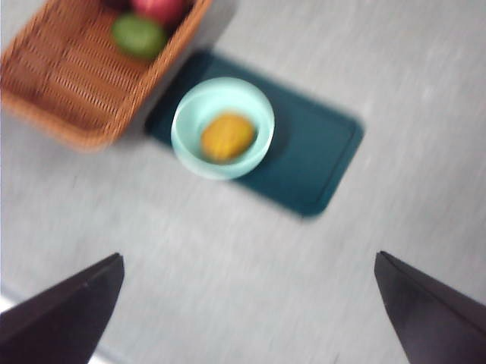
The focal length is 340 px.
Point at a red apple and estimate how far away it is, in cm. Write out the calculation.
Location: (165, 11)
Edge pixels: (139, 14), (183, 14)
Apparent span = 183 - 139 = 44 px
Real span ≈ 5.7 cm
Distance = focal length × real span / apparent span = 340 × 5.7 / 44 = 44.0 cm
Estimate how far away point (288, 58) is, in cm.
49.5
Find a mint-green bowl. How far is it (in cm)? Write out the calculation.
Location: (215, 96)
Edge pixels: (175, 116), (271, 140)
Apparent span = √((271 - 175)² + (140 - 116)²) = 99 px
Real span ≈ 11.8 cm
Distance = focal length × real span / apparent span = 340 × 11.8 / 99 = 40.5 cm
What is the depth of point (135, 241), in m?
0.429
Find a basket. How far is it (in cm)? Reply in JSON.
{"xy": [68, 80], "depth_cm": 47.5}
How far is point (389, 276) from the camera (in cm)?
11.1
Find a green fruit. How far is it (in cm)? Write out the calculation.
Location: (139, 36)
Edge pixels: (112, 26), (163, 46)
Apparent span = √((163 - 112)² + (46 - 26)²) = 55 px
Real span ≈ 7.0 cm
Distance = focal length × real span / apparent span = 340 × 7.0 / 55 = 43.3 cm
